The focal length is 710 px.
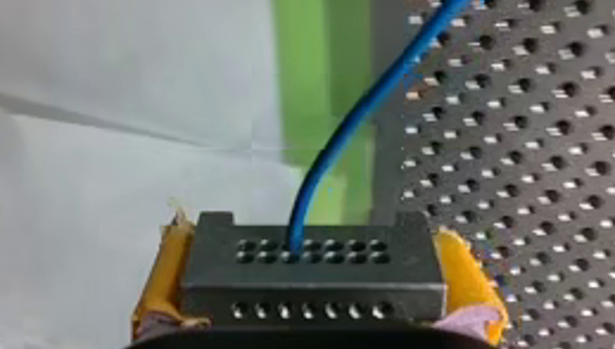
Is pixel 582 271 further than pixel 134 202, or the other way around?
pixel 134 202

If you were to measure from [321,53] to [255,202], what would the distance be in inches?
4.30

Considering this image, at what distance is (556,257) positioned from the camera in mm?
387

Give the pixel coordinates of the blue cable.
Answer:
(414, 48)

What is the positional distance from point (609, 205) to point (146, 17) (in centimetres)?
25.9

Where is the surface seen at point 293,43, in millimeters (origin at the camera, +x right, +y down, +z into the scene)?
(-7, -67, 364)

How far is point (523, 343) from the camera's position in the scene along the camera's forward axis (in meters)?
0.426

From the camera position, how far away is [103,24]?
39.4 cm

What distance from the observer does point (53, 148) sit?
0.454 m

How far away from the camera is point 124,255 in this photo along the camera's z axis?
49.2 centimetres

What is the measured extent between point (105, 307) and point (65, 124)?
0.520 ft

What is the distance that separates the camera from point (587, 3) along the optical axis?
1.040ft

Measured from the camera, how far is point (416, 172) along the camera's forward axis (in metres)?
0.383

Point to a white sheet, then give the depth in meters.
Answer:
(34,24), 0.410 meters

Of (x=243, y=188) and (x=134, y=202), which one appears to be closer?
(x=243, y=188)

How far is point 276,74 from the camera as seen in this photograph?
37.7 centimetres

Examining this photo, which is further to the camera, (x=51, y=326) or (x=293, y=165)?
(x=51, y=326)

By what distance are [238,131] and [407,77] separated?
0.340 ft

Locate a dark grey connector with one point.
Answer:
(314,267)

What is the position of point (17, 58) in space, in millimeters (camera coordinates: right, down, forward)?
(-173, -70, 426)
